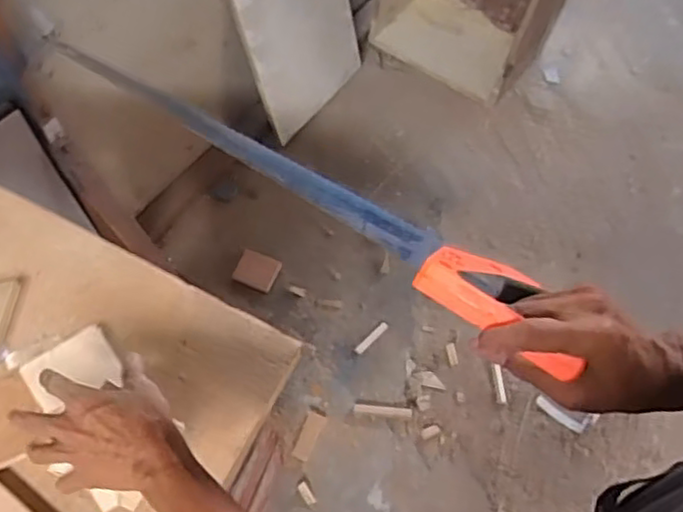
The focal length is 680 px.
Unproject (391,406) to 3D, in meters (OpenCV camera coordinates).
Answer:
(0.100, 0.327, 1.485)

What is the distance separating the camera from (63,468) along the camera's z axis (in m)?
0.563

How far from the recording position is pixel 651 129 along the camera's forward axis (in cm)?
187.0

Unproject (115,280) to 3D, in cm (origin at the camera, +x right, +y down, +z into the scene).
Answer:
(-25.7, 2.8, 73.9)

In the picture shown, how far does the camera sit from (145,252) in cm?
131.9

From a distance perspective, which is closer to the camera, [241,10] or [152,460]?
[152,460]

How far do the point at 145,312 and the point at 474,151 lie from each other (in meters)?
1.247

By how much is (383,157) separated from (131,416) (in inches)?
52.57

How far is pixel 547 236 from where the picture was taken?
1.717 m

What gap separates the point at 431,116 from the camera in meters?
1.835

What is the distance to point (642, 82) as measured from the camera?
1931 mm

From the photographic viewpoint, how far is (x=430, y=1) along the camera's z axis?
1.978m

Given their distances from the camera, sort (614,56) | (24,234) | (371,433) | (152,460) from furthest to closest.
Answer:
1. (614,56)
2. (371,433)
3. (24,234)
4. (152,460)

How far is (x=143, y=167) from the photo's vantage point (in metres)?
1.491

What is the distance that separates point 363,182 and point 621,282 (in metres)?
0.653

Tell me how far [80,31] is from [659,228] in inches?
54.74

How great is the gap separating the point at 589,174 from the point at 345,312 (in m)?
0.736

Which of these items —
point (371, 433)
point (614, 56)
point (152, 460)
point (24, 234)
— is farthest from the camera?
point (614, 56)

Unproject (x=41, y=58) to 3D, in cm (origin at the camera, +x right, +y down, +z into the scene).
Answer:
(-51.2, -33.5, 110.4)

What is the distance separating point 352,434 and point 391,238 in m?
0.990

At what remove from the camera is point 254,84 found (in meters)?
1.631

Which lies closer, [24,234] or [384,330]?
[24,234]

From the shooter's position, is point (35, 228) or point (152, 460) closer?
point (152, 460)
